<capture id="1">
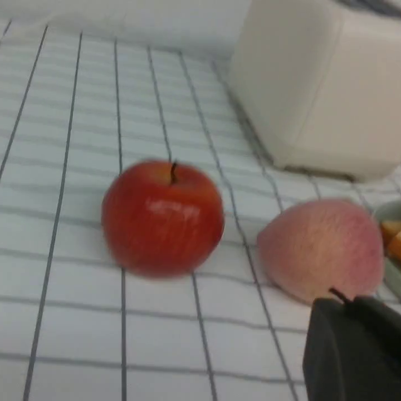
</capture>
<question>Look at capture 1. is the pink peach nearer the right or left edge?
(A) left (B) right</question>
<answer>(B)</answer>
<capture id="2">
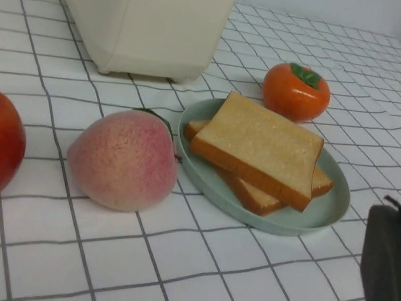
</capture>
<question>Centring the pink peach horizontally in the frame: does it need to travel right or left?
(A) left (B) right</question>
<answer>(B)</answer>
